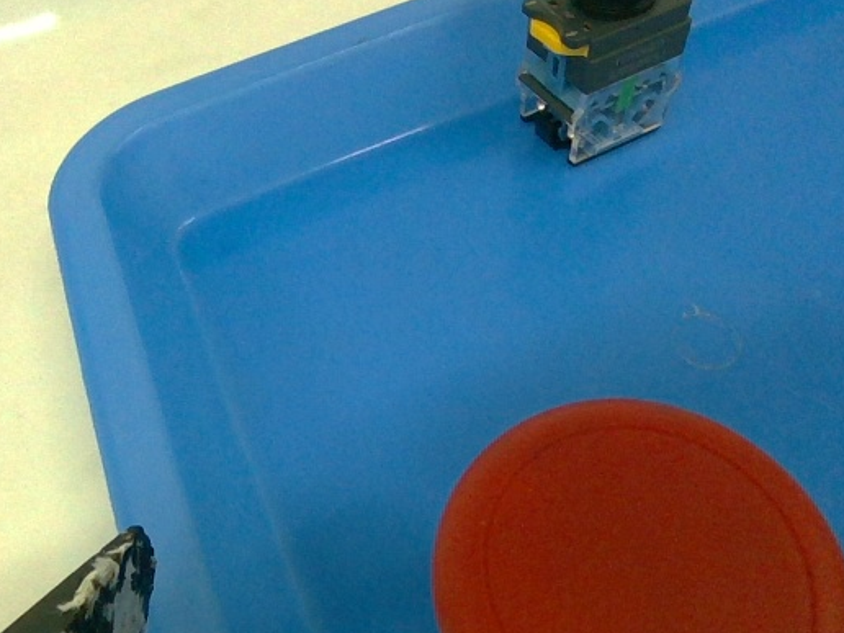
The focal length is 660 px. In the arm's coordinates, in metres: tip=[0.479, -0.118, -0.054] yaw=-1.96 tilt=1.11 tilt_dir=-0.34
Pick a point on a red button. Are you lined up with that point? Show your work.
Red button: at (645, 588)
Going straight down, the gripper lands at: (429, 609)
Gap right in the image: about 0.022 m
Gap up in the image: about -0.017 m, after correcting for the viewing angle (in raw pixels, the point is above the landing spot)
Image right, in the arm's axes = (cos(yaw), sin(yaw)) = (cos(-1.96), sin(-1.96)) = (-0.379, -0.925)
Image up, in the arm's axes = (-sin(yaw), cos(yaw)) = (0.925, -0.379)
Move = gap right * image right + gap up * image up = 0.022 * (-0.379, -0.925) + (-0.017) * (0.925, -0.379) = (-0.024, -0.014) m
New position = tip + move = (0.479, -0.118) + (-0.024, -0.014) = (0.455, -0.132) m
Length of the move = sqrt((-0.024)^2 + (-0.014)^2) = 0.028 m
Lined up (within 0.02 m)? 0.028 >= 0.02, so no
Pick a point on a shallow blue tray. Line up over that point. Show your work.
Shallow blue tray: at (336, 272)
Going straight down, the gripper lands at: (429, 609)
Gap right in the image: about -0.020 m
Gap up in the image: about 0.092 m
Image right, in the arm's axes = (cos(yaw), sin(yaw)) = (cos(-1.96), sin(-1.96)) = (-0.379, -0.925)
Image up, in the arm's axes = (-sin(yaw), cos(yaw)) = (0.925, -0.379)
Move = gap right * image right + gap up * image up = -0.020 * (-0.379, -0.925) + 0.092 * (0.925, -0.379) = (0.093, -0.016) m
New position = tip + move = (0.479, -0.118) + (0.093, -0.016) = (0.572, -0.134) m
Length of the move = sqrt(0.093^2 + (-0.016)^2) = 0.094 m
Lined up before the move (within 0.02 m)? 0.094 >= 0.02, so no
